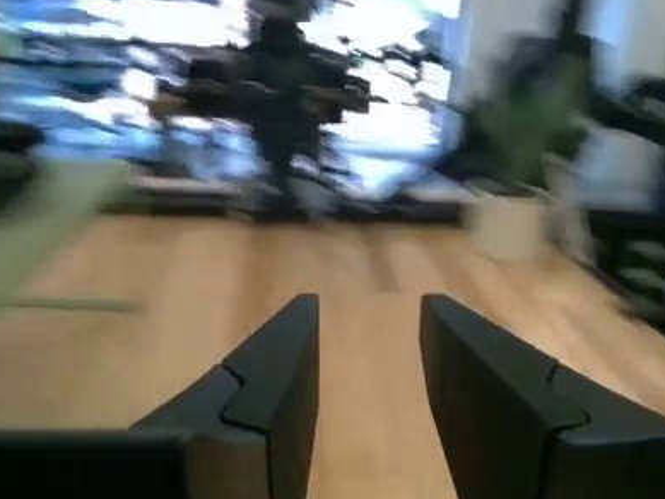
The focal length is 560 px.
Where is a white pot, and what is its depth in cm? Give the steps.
Position in the image: (503, 219)
Edges: (465, 226), (546, 226)
Size in pixels = 546 − 465 = 81 px
True size ≈ 9.5 cm
Depth = focal length × true size / size in pixels = 560 × 9.5 / 81 = 65.7 cm
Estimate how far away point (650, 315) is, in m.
0.537
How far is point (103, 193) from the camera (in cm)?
39.4
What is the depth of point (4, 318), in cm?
47.9
